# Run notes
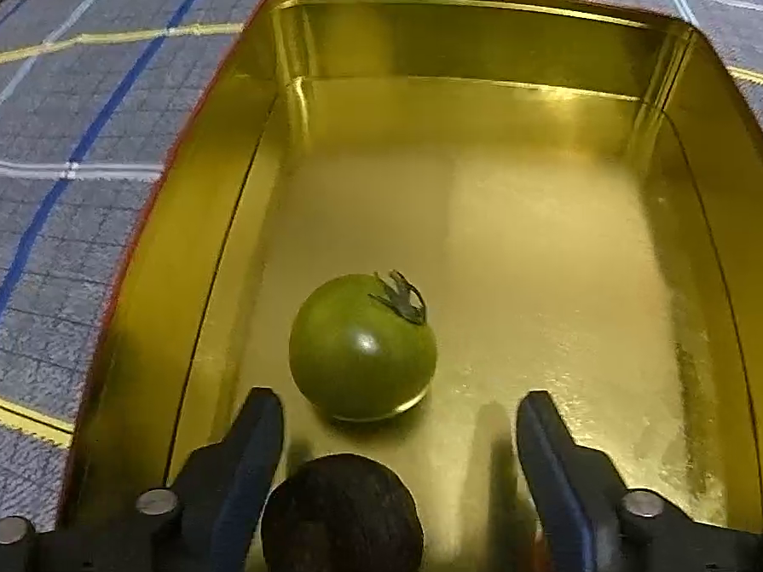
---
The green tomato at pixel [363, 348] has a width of 4 cm.
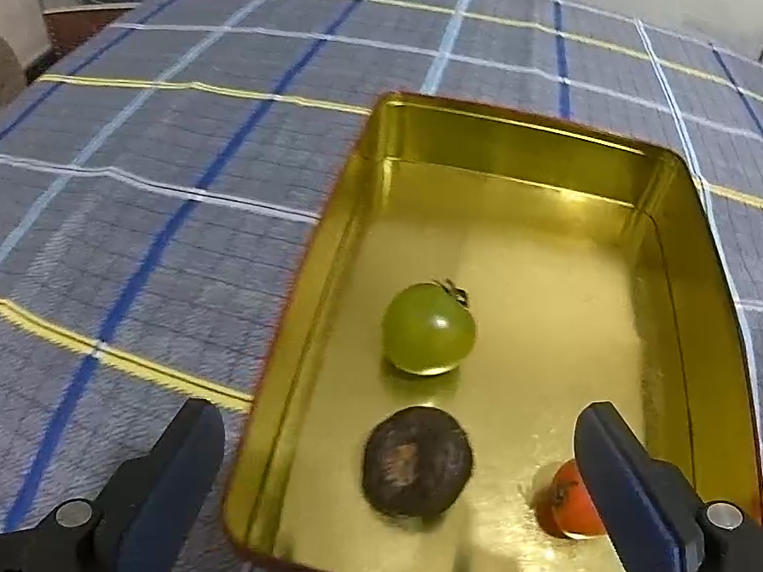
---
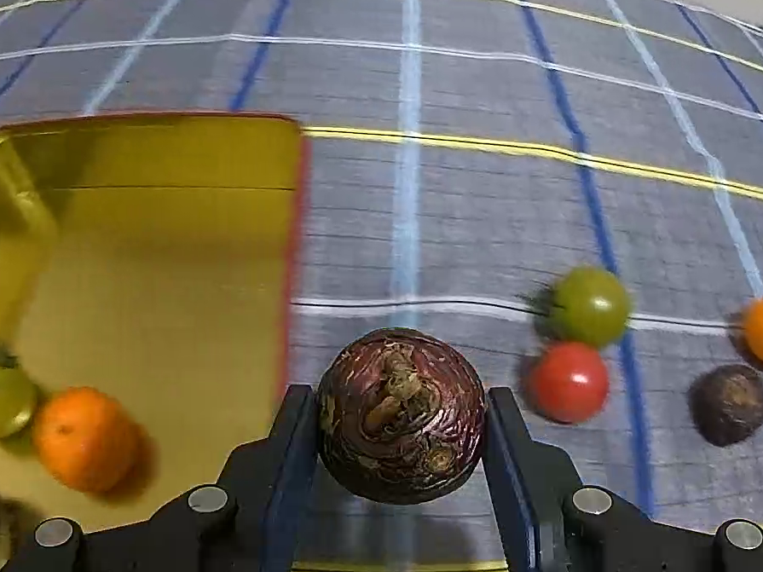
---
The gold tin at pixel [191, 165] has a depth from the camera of 24 cm.
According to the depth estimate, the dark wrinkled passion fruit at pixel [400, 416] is 10 cm from the camera.
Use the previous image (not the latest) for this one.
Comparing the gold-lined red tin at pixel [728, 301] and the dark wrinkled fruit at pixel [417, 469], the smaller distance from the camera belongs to the dark wrinkled fruit.
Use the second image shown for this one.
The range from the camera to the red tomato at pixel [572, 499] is 16 cm.
